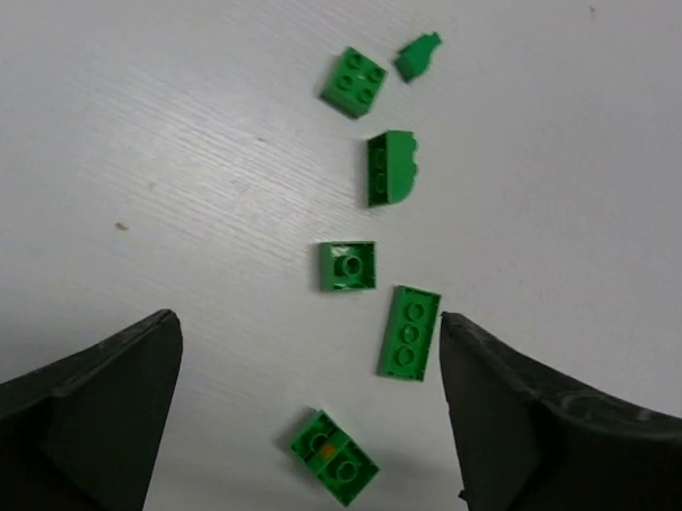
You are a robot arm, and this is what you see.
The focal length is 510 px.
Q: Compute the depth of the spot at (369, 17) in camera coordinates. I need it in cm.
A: 35.5 centimeters
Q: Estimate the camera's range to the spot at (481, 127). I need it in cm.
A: 39.1 centimeters
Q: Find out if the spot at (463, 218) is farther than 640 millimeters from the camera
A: No
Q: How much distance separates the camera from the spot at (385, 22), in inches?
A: 14.2 inches
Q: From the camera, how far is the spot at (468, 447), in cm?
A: 11.9 centimeters
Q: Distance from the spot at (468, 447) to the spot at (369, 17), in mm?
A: 316 millimeters
